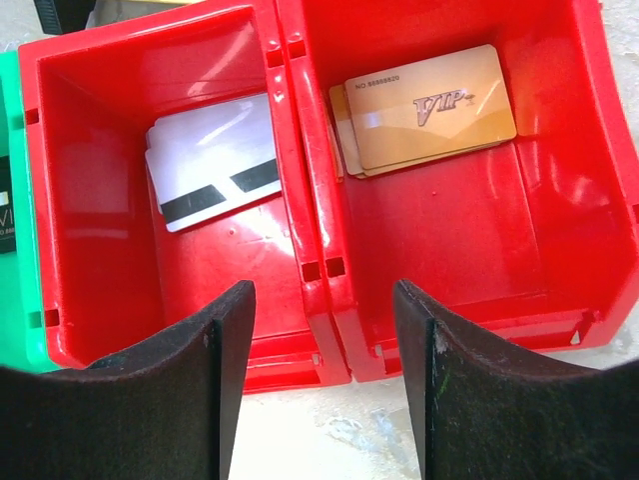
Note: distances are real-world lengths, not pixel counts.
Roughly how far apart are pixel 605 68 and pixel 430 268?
118mm

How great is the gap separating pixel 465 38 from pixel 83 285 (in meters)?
0.230

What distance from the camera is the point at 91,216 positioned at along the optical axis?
18.9cm

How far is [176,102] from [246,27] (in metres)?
0.076

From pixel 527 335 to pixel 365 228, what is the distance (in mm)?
98

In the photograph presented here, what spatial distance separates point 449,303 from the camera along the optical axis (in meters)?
0.217

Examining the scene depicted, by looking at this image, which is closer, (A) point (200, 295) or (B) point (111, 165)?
(B) point (111, 165)

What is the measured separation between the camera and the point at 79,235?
179mm

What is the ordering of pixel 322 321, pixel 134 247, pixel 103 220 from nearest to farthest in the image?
pixel 322 321, pixel 103 220, pixel 134 247

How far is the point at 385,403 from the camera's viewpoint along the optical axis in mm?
220

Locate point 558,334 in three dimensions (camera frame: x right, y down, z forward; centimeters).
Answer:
(10.6, 4.1, 17.7)

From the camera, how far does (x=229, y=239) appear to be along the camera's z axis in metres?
0.234

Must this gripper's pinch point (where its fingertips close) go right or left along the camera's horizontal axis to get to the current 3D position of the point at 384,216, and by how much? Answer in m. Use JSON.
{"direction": "right", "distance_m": 0.035}

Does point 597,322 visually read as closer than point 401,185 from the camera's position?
Yes

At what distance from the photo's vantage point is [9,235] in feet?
0.823

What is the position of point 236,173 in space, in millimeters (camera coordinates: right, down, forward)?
(-53, -42, 230)

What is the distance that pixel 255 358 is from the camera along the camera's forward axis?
0.189 m

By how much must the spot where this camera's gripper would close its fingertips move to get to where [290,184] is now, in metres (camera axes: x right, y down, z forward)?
(-0.013, -0.040, 0.006)

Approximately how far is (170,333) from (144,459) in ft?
0.105

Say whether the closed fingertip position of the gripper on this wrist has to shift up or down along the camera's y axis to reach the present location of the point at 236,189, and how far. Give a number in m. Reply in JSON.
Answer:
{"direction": "up", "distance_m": 0.048}

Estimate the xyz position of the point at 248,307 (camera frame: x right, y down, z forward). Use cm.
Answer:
(-2.7, 2.1, 13.4)

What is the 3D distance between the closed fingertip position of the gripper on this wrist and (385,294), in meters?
0.081

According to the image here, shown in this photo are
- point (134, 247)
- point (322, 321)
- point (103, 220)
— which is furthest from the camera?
point (134, 247)

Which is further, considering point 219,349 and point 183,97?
point 183,97

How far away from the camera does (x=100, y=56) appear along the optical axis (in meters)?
0.176

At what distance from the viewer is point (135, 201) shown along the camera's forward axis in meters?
0.228
